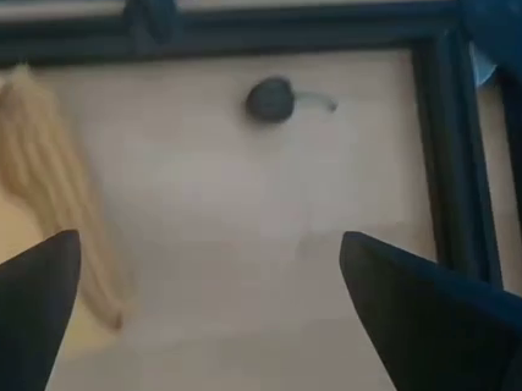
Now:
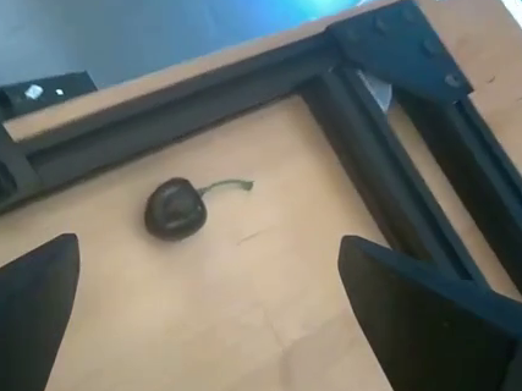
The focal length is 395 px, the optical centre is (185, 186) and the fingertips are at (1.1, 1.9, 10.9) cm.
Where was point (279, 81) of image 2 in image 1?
[397, 30]
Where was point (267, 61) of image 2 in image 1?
[393, 9]
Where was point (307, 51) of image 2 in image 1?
[433, 12]
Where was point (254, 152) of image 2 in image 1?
[350, 82]
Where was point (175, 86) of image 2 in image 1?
[309, 8]
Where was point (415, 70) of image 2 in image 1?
out of view
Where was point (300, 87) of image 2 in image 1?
[413, 42]
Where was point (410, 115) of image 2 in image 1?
[504, 100]
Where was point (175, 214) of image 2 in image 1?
[270, 105]
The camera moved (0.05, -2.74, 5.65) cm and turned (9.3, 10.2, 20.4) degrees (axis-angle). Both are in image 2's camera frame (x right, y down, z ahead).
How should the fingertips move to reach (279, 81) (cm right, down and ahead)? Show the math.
Same point in image 1: (397, 30)
Lens distortion: small, but the parallax is too slight for a reliable depth
Depth ≈ 19.0 cm
Right of the camera = (x - centre x) · depth / focal length = (279 - 185) · 19.0 / 395 = 4.5 cm
Down from the camera = (y - centre y) · depth / focal length = (81 - 186) · 19.0 / 395 = -5.1 cm
Offset = (right, down, depth) - fingertips = (4.5, -5.1, 19.0) - (1.1, 1.9, 10.9) = (3.4, -7.0, 8.1) cm
Between the fingers? no
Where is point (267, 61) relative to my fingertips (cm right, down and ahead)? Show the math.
Same point in image 1: (393, 9)
Lens distortion: small, but the parallax is too slight for a reliable depth
Depth ≈ 19.1 cm
Right of the camera = (x - centre x) · depth / focal length = (267 - 185) · 19.1 / 395 = 4.0 cm
Down from the camera = (y - centre y) · depth / focal length = (61 - 186) · 19.1 / 395 = -6.0 cm
Offset = (right, down, depth) - fingertips = (4.0, -6.0, 19.1) - (1.1, 1.9, 10.9) = (2.9, -7.9, 8.2) cm
Between the fingers? no
